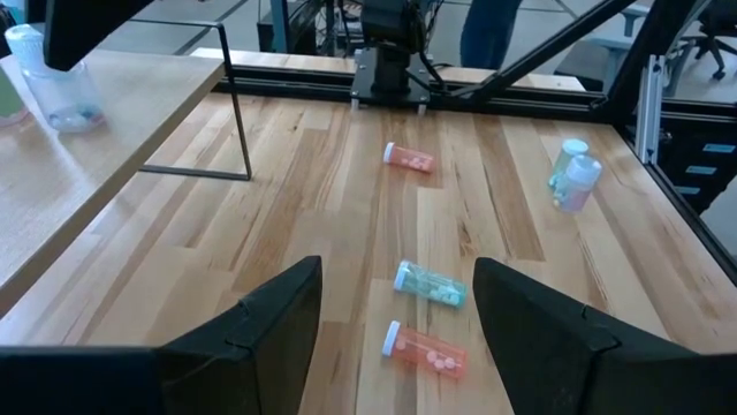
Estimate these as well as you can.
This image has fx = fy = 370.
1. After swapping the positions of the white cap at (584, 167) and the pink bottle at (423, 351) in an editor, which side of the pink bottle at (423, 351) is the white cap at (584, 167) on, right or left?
left
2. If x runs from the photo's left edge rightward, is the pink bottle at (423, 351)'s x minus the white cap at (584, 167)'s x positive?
no
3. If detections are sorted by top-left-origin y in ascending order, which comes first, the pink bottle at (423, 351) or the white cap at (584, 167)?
the white cap
